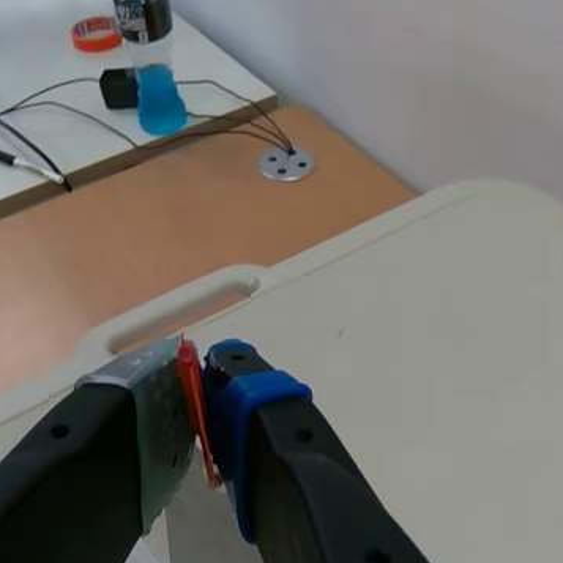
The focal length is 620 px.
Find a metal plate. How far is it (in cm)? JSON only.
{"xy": [279, 166], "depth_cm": 83.7}
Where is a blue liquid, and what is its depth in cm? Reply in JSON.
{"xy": [161, 106], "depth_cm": 86.5}
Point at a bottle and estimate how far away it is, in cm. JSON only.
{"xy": [144, 13], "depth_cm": 74.7}
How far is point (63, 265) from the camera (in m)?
0.741
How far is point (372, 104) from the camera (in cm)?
78.3
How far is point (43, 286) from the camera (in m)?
0.722
